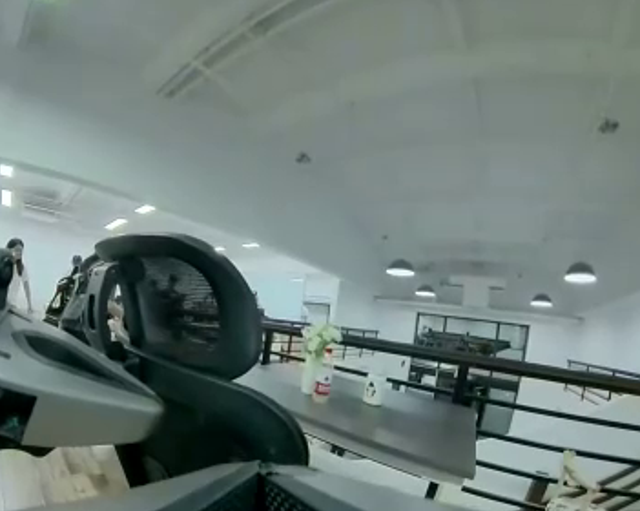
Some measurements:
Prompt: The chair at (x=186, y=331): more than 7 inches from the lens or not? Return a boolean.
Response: True

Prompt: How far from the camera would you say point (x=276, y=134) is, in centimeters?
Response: About 348 centimeters.

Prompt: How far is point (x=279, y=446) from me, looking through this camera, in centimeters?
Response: About 20 centimeters.

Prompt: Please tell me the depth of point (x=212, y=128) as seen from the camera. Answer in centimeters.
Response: About 313 centimeters.

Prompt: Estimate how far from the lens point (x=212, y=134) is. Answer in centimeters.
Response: About 314 centimeters.

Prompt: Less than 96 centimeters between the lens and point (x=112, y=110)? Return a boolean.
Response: False

